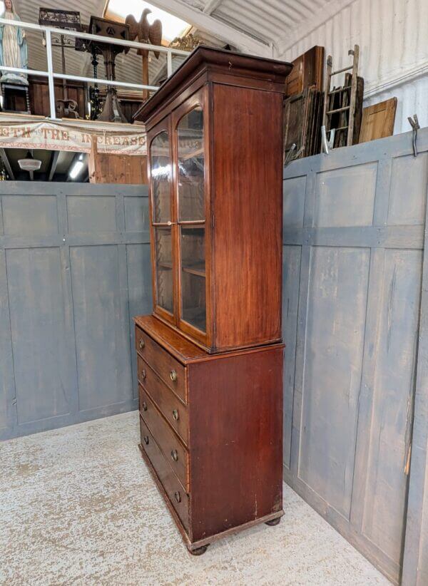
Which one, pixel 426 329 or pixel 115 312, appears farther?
pixel 115 312

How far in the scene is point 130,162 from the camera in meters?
3.19

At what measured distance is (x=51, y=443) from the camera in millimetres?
2611

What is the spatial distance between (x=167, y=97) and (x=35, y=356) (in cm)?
199

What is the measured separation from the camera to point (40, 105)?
3545mm

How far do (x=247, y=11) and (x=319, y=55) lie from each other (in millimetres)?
928

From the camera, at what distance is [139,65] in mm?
5414

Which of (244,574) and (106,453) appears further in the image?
(106,453)

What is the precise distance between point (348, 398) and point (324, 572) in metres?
0.74

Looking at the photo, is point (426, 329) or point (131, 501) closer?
point (426, 329)

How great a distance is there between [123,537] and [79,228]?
1.96 m

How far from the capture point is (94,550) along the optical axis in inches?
67.8

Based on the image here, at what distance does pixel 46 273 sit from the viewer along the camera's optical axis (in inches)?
105

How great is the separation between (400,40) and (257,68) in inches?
45.4

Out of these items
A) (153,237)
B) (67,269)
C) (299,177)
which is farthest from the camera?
(67,269)

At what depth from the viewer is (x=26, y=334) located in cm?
265

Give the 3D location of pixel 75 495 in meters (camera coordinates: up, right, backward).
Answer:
(-1.14, -0.79, -2.10)

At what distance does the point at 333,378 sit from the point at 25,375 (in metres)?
2.15

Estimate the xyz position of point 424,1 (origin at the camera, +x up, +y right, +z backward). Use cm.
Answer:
(149, 108, -190)

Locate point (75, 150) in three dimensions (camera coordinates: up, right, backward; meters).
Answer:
(1.18, -1.16, -3.08)

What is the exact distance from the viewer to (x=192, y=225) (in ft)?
5.47

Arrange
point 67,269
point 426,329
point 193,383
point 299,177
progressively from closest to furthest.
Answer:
point 426,329
point 193,383
point 299,177
point 67,269

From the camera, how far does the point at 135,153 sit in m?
3.21
